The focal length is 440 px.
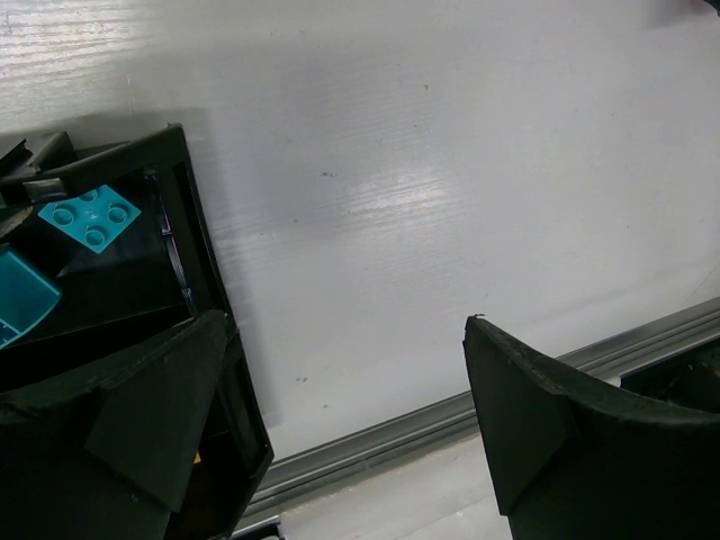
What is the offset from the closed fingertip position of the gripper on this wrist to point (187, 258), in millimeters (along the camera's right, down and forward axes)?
(-79, -25, 69)

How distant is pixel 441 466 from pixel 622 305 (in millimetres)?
249

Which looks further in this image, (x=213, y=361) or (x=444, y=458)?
(x=444, y=458)

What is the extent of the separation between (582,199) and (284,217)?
24.0 centimetres

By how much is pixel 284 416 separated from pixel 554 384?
29.9 cm

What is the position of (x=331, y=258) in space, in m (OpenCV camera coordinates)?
(-0.019, -0.011, 0.295)

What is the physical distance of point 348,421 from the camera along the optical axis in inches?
15.08

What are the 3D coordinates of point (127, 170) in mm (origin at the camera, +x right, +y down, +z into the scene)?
(-92, -41, 173)

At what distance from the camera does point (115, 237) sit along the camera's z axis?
21.8 centimetres

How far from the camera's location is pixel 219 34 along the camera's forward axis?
211 mm

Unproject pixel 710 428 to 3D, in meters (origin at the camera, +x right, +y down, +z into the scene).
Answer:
(0.037, 0.016, 0.046)

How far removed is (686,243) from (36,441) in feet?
1.729

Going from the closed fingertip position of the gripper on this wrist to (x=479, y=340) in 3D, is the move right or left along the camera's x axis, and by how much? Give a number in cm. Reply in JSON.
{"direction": "right", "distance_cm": 4.1}

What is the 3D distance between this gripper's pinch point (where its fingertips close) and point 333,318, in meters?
0.173

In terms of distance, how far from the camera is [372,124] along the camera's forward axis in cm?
26.0

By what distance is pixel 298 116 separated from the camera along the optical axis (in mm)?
243

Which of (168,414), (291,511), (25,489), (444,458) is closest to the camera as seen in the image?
(25,489)

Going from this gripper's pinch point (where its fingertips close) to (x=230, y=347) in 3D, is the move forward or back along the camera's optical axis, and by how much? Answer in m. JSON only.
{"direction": "forward", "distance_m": 0.103}

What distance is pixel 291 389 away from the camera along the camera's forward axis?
341 mm

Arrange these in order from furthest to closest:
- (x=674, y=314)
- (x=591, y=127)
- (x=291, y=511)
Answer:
(x=674, y=314) > (x=291, y=511) > (x=591, y=127)

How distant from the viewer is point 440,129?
277 mm

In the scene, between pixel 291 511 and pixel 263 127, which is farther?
pixel 291 511

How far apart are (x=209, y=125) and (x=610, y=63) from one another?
26.6 cm

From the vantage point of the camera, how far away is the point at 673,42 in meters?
0.308

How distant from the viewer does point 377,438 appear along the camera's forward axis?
41.1 centimetres

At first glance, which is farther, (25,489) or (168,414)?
(168,414)

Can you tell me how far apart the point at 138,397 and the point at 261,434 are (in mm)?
230
